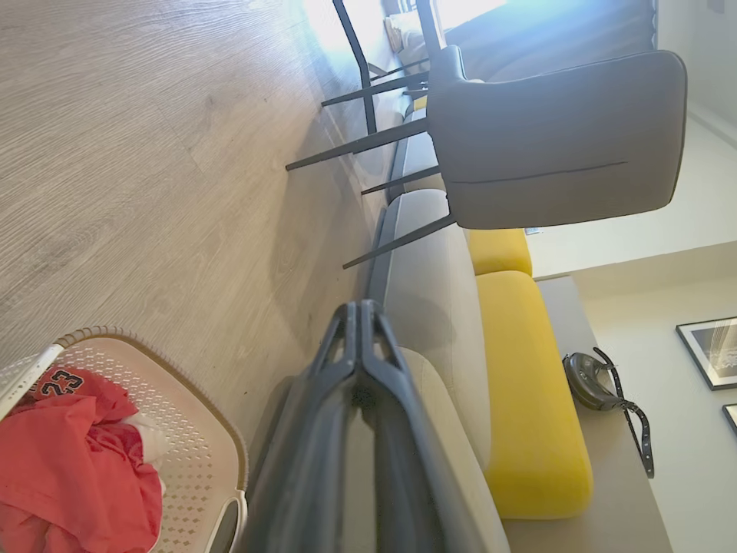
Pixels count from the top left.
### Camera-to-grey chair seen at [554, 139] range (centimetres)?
Approx. 85.6 centimetres.

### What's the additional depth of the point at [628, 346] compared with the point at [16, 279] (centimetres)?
Approx. 181.1 centimetres.

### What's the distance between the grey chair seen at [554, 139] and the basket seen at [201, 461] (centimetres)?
Approx. 93.1 centimetres.

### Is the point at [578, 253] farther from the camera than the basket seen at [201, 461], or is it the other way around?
The point at [578, 253].

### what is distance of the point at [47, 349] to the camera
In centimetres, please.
Approx. 30.0 centimetres.

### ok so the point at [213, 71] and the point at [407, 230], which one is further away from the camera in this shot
The point at [407, 230].

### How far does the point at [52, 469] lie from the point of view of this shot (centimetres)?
Approx. 33.9 centimetres.

